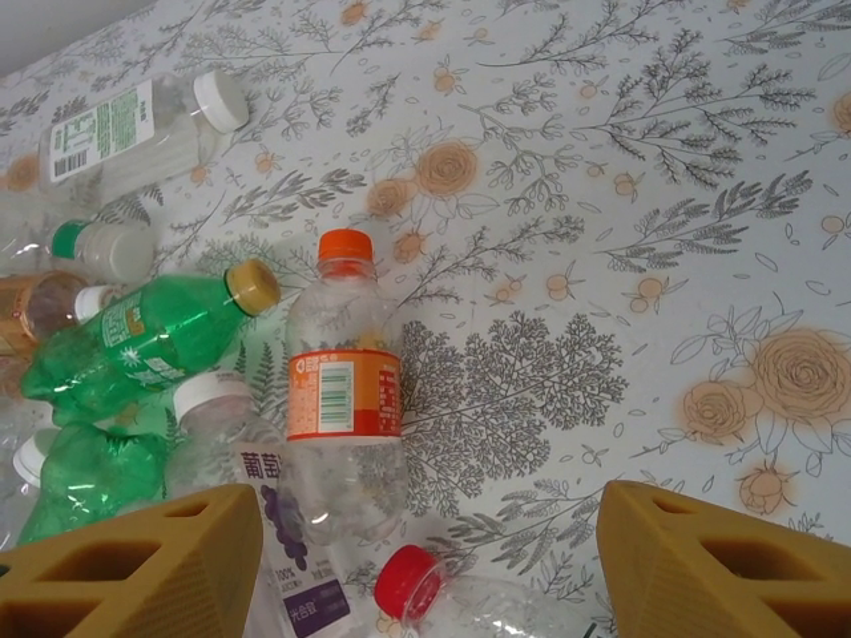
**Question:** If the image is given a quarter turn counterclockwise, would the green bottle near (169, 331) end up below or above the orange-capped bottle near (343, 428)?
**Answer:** Below

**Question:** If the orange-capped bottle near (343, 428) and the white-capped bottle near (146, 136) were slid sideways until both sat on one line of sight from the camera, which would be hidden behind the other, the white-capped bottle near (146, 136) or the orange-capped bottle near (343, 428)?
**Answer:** The white-capped bottle

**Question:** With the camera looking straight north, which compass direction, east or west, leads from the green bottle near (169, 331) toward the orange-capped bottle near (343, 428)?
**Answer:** East

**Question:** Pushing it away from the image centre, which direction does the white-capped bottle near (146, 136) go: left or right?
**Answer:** Left

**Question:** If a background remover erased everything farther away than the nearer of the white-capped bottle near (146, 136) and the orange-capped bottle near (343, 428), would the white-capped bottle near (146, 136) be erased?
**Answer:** Yes

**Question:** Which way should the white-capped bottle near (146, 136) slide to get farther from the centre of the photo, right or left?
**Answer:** Left

